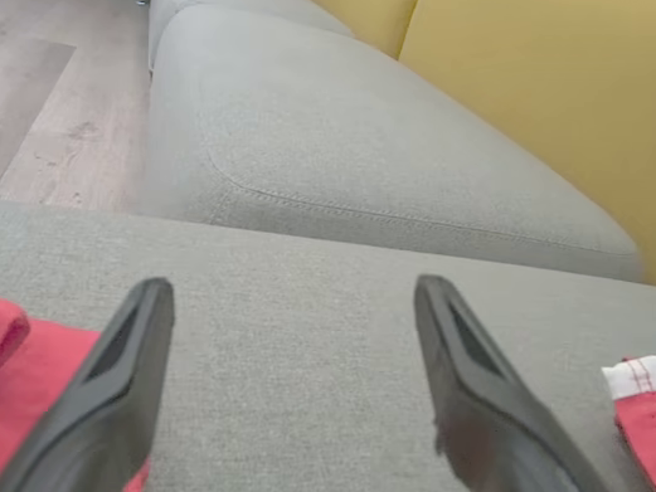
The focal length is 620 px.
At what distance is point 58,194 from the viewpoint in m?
1.142

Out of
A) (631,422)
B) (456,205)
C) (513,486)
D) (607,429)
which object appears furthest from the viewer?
(456,205)

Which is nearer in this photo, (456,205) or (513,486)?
(513,486)

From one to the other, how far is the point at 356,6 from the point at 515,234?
1476 mm

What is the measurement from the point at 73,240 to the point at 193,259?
2.57 inches

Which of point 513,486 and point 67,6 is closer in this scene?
point 513,486

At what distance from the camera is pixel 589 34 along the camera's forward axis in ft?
3.217

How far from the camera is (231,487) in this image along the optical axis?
204mm

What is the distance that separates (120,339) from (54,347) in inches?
4.62

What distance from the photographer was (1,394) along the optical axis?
173 millimetres

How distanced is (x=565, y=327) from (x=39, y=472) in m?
0.371

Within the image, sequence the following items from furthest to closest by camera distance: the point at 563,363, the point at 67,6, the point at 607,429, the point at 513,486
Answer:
the point at 67,6 > the point at 563,363 > the point at 607,429 > the point at 513,486

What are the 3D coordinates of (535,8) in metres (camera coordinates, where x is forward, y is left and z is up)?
(1.125, -0.372, 0.427)

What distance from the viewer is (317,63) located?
1.038 metres

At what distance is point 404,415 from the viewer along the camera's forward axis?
0.261 metres

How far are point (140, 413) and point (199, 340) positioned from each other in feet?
0.636

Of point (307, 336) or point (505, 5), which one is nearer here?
point (307, 336)

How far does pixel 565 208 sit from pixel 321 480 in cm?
62.2

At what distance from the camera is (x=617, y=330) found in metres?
0.409

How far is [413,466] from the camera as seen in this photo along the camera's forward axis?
0.776 ft

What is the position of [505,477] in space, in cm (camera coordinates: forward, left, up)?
(7.2, -2.0, -2.7)

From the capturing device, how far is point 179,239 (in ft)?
1.184

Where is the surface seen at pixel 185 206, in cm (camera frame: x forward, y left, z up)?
(60.9, 14.2, 3.9)
